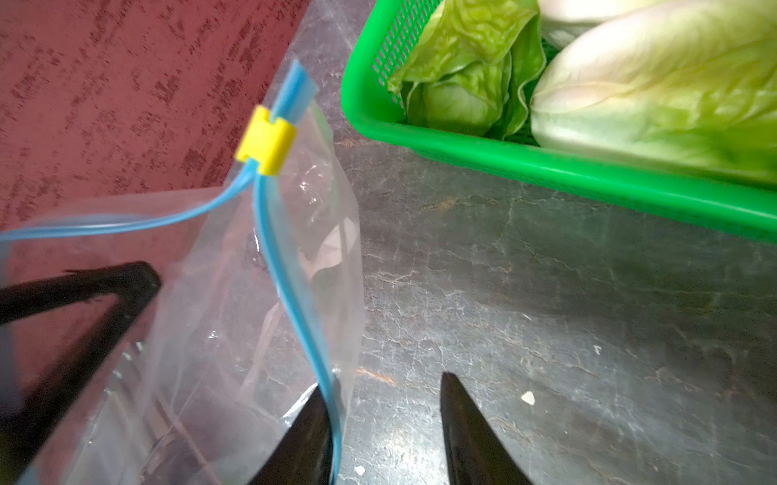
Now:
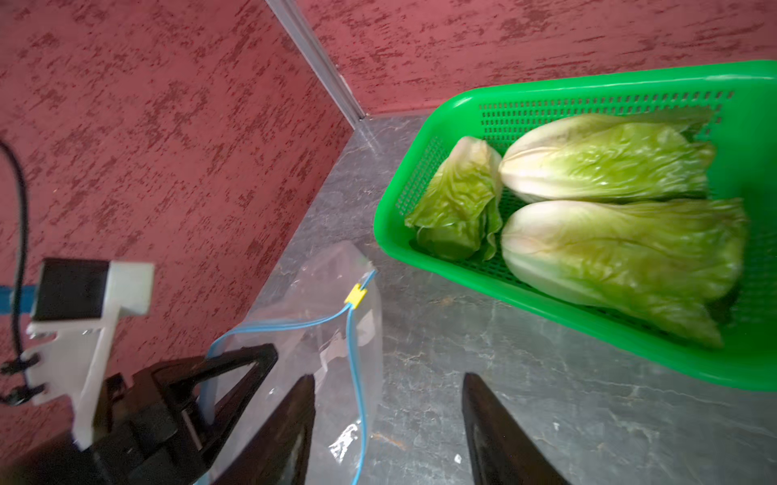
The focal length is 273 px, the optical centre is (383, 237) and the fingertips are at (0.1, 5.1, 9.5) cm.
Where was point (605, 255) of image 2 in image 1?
[759, 72]
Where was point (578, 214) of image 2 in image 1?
[692, 15]
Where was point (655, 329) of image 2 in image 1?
out of view
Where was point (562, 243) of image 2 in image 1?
[657, 75]
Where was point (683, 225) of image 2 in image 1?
out of view
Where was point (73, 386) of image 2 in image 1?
out of view
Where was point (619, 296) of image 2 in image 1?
[765, 145]
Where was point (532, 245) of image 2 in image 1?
[595, 92]
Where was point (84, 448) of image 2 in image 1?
out of view
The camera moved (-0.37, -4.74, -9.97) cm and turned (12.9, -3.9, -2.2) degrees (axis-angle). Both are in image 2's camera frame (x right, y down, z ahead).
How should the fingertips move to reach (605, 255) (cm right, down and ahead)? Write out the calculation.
Match in image 1: (759, 72)
Lens distortion: small
Corrected for the turn = (759, 72) rotated by (-12.9, 3.9, 2.2) degrees = (780, 150)
Disparity in x = 780 - 605 = 175 px
Pixels from centre = 780 - 383 = 397 px
Depth = (focal length · move right - pixels from centre · move ahead) / disparity = (273 · (-0.37) - 397 · (-9.97)) / 175 = (-101.01 - (-3958.09)) / 175 = 3857.08 / 175 = 22.0 cm
Right of the camera ≈ 18.0 cm
Down from the camera ≈ 1.3 cm
From the fingertips = (right, down, depth) - fingertips = (18.0, 1.3, 22.0) - (0.1, 5.1, 9.5) = (17.9, -3.8, 12.5) cm
Would closing now pinch that exact spot? no
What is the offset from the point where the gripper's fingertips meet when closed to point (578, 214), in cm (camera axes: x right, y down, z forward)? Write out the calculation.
Match in image 1: (692, 15)
Lens distortion: small
Corrected for the turn = (692, 15) rotated by (-12.9, 3.9, 2.2) degrees = (696, 101)
Disparity in x = 696 - 578 = 118 px
Pixels from centre = 696 - 383 = 313 px
Depth = (focal length · move right - pixels from centre · move ahead) / disparity = (273 · (-0.37) - 313 · (-9.97)) / 118 = (-101.01 - (-3120.61)) / 118 = 3019.6 / 118 = 25.6 cm
Right of the camera = (x - centre x) · depth / focal length = (578 - 383) · 25.6 / 273 = 18.3 cm
Down from the camera = (y - centre y) · depth / focal length = (214 - 237) · 25.6 / 273 = -2.2 cm
From the fingertips = (right, down, depth) - fingertips = (18.3, -2.2, 25.6) - (0.1, 5.1, 9.5) = (18.2, -7.3, 16.1) cm
Would closing now pinch that exact spot? no
